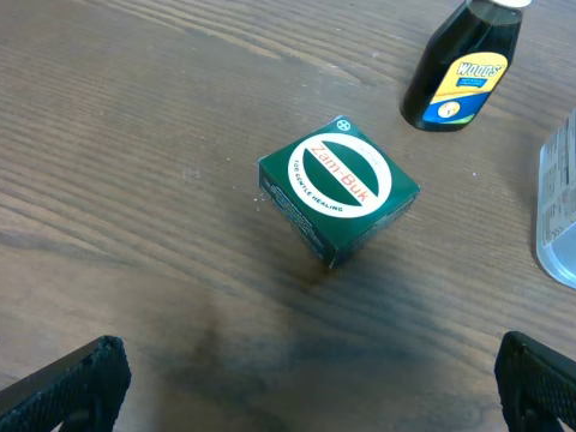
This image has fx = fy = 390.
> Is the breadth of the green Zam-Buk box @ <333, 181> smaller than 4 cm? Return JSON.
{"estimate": false}
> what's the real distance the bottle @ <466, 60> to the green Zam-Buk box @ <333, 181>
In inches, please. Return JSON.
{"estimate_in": 4.2}
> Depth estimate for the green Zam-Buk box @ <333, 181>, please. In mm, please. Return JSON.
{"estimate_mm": 206}
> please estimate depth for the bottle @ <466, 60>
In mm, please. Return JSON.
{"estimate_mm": 222}
